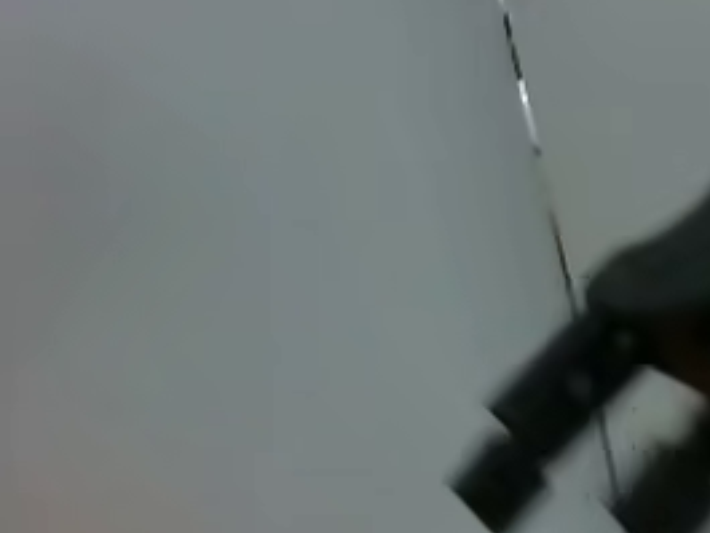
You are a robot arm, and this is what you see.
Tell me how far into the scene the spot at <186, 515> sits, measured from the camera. 66.7 cm
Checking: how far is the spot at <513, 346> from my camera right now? 84.8 cm
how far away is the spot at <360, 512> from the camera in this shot 74.4 cm
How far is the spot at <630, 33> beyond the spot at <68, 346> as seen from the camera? 21.0 cm
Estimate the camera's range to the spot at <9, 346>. 61.8 cm
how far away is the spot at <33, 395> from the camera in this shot 62.2 cm
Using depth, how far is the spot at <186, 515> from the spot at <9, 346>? 10.7 cm
